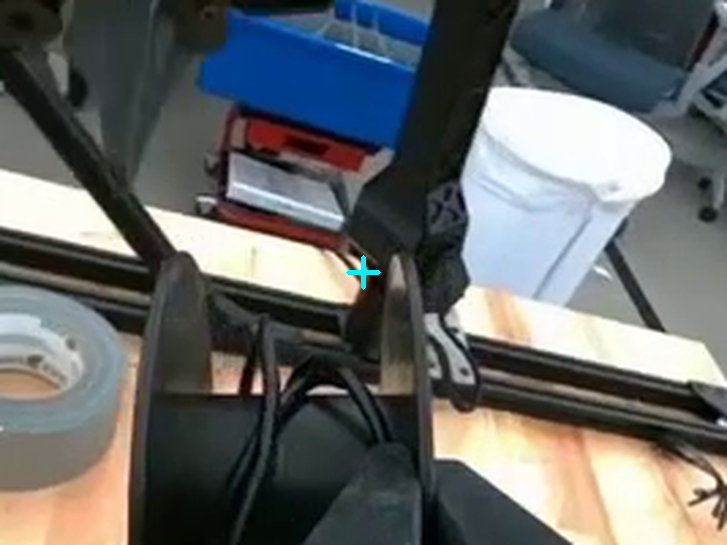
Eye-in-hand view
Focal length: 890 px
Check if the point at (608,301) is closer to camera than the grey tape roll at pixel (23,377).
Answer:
no
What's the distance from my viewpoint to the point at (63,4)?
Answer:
247 millimetres, roughly.
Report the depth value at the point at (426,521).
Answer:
Roughly 87 millimetres.
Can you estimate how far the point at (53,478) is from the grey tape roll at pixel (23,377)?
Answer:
I get 89 millimetres.
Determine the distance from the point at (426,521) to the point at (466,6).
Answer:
Straight line: 492 millimetres.
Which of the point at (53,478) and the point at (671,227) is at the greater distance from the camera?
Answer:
The point at (671,227) is further.
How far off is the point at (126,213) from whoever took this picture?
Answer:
About 605 millimetres from the camera.
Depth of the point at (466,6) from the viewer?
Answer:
Close to 541 millimetres.
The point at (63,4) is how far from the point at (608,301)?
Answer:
That's roughly 2640 millimetres.
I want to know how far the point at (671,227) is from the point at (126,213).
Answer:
Roughly 3054 millimetres in a straight line.
